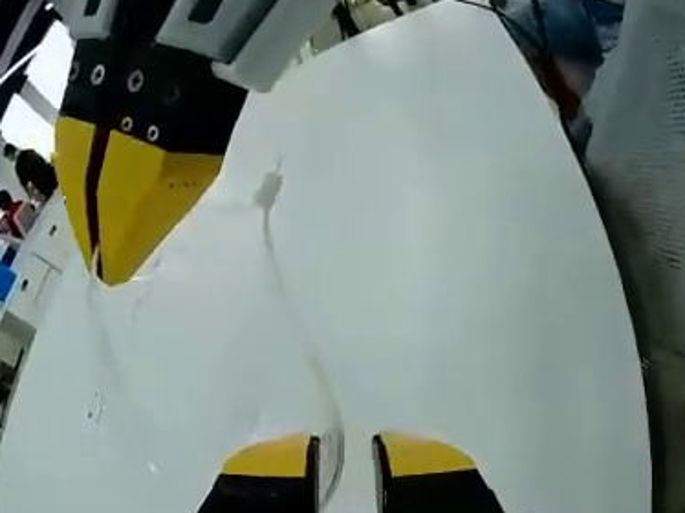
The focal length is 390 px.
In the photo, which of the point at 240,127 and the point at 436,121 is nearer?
the point at 436,121

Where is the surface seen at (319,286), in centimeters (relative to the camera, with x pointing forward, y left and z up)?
(34.0, 2.0, -2.7)

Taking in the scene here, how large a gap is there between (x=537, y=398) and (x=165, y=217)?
0.21m

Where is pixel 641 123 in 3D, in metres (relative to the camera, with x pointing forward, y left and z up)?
(0.182, -0.192, 0.085)

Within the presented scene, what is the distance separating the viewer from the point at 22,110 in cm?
446.2

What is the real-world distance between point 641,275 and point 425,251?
6.59 inches

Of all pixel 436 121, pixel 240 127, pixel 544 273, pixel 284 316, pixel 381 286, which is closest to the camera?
pixel 544 273

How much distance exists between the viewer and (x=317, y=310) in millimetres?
326

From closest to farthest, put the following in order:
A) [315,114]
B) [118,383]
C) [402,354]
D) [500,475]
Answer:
[500,475], [402,354], [118,383], [315,114]

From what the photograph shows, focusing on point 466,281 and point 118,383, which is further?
point 118,383

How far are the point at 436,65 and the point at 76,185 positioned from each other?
481 millimetres

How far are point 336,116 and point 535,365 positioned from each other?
0.42 metres

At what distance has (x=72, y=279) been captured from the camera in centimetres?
82.7

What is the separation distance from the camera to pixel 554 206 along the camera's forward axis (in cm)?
25.8

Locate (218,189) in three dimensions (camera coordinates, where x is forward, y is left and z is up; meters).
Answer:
(0.578, 0.193, 0.104)

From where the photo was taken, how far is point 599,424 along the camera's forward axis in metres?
0.16

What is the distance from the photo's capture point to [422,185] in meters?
0.34

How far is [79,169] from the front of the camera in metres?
0.09

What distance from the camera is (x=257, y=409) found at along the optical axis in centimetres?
29.8

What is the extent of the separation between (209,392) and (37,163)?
14.984ft

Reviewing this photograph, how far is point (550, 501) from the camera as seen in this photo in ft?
0.51

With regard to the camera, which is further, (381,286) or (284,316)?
(284,316)

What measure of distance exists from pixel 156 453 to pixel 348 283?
0.27 m
